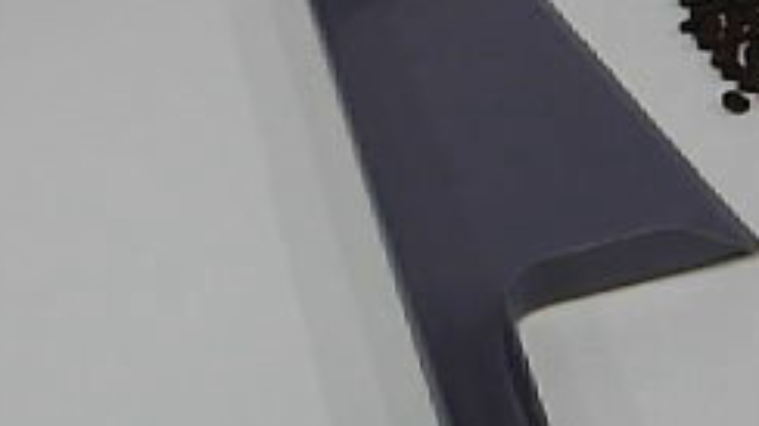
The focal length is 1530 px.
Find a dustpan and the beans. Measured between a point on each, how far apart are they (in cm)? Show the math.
Dustpan: at (505, 200), depth: about 52.0 cm
Beans: at (726, 4), depth: about 58.8 cm
Gap in the image plane: about 12.1 cm
Depth gap = 58.8 - 52.0 = 6.8 cm
Total distance = sqrt(gap in the image plane^2 + depth gap^2) = sqrt(12.1^2 + 6.8^2) = 13.9 cm
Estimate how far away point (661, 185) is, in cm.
51.7
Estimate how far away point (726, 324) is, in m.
0.483
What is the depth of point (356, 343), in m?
0.493
